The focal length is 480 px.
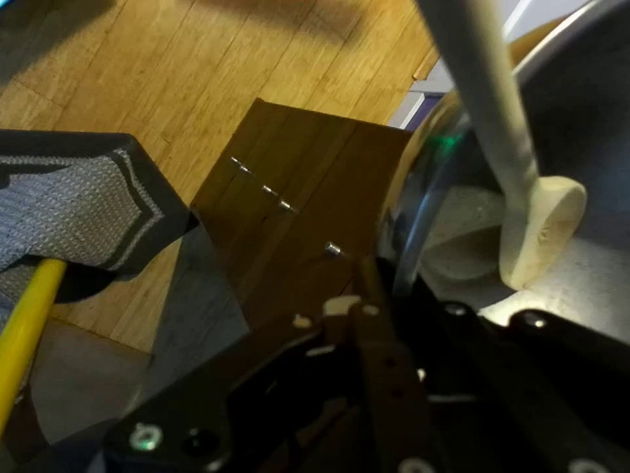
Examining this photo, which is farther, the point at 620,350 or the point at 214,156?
the point at 214,156

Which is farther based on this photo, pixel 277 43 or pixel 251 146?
pixel 277 43

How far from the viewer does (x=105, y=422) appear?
61.27 inches

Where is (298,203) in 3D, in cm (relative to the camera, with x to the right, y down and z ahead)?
(-2.9, -5.5, 81.1)

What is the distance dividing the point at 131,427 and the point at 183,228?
1.49m

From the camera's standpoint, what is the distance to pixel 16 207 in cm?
120.5

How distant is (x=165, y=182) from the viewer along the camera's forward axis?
1474 millimetres

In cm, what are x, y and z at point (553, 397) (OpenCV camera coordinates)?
(4.3, 2.9, 8.9)

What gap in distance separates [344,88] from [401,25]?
0.26 m

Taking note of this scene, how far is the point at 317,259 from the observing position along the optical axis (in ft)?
2.16

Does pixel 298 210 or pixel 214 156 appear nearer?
pixel 298 210

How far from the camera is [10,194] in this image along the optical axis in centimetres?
125.2

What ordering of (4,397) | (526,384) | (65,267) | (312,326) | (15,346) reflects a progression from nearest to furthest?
(526,384), (312,326), (4,397), (15,346), (65,267)

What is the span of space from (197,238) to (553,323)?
144.4cm

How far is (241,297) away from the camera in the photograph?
81.4 cm

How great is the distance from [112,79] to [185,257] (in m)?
0.57

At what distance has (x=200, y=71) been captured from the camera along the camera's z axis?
4.717 ft

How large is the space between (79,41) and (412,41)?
1.01 m

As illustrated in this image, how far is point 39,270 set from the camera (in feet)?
3.67

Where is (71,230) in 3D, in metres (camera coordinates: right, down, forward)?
(-0.619, -0.014, 1.200)

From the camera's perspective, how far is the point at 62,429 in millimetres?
1513

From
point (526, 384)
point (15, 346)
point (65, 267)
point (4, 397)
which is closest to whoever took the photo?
point (526, 384)

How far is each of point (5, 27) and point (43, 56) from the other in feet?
0.35
